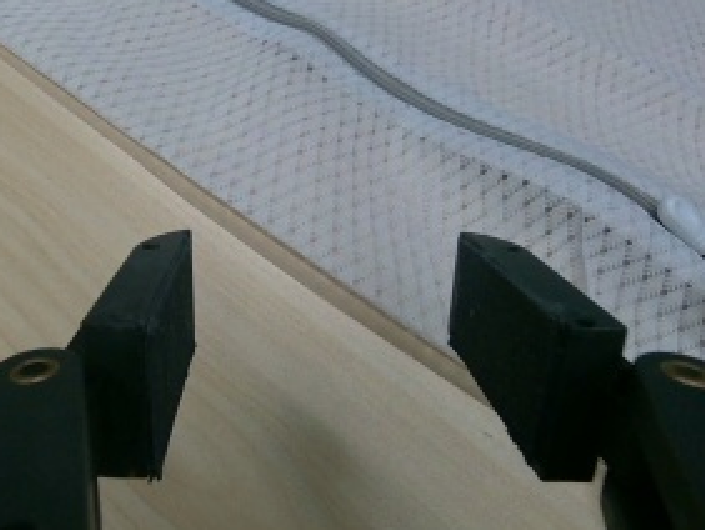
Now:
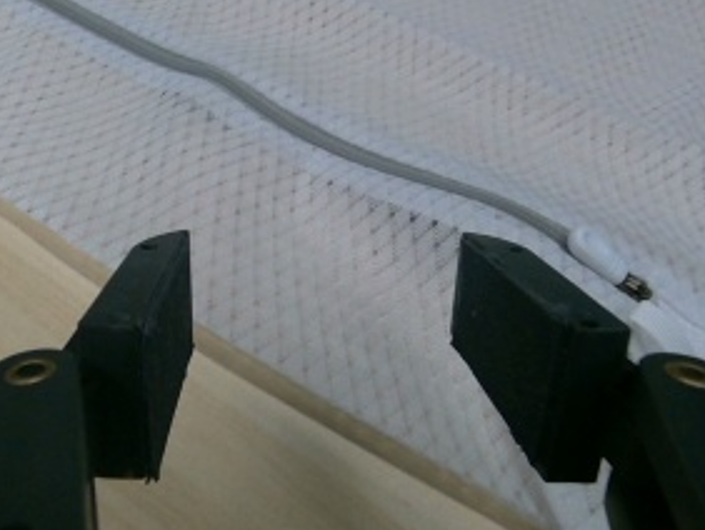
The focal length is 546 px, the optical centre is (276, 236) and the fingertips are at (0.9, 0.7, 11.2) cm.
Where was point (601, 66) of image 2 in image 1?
[691, 51]
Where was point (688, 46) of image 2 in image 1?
out of view
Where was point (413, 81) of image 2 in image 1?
[504, 50]
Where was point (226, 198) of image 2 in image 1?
[327, 143]
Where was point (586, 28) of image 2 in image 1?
[677, 13]
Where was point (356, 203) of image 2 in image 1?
[448, 159]
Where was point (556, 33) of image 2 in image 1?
[646, 16]
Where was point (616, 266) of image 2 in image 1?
[704, 237]
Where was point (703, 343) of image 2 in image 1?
out of view
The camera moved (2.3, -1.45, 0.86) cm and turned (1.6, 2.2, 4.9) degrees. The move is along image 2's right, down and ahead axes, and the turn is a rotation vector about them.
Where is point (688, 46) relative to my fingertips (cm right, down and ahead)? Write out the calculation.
Same point in image 1: out of view, so can't triangulate
Depth ≈ 24.9 cm
Right of the camera ≈ 19.0 cm
Down from the camera ≈ -8.8 cm
Offset = (right, down, depth) - fingertips = (19.0, -8.8, 24.9) - (0.9, 0.7, 11.2) = (18.1, -9.5, 13.7) cm
Would the fingertips close on that exact spot? no
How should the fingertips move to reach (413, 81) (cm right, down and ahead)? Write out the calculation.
Same point in image 1: (504, 50)
Lens distortion: small
Without the rotation = (504, 50) rotated by (-1.6, -2.2, -4.9) degrees = (462, 52)
Disparity in x = 462 - 413 = 49 px
Pixels from centre = 462 - 276 = 186 px
Depth = (focal length * move right - pixels from centre * move ahead) / disparity = (546 * 2.3 - 186 * 0.86) / 49 = (1255.8 - 159.96) / 49 = 1095.84 / 49 = 22.4 cm
Right of the camera = (x - centre x) * depth / focal length = (413 - 276) * 22.4 / 546 = 5.6 cm
Down from the camera = (y - centre y) * depth / focal length = (81 - 236) * 22.4 / 546 = -6.4 cm
Offset = (right, down, depth) - fingertips = (5.6, -6.4, 22.4) - (0.9, 0.7, 11.2) = (4.7, -7.1, 11.2) cm
Would the fingertips close on that exact spot? no
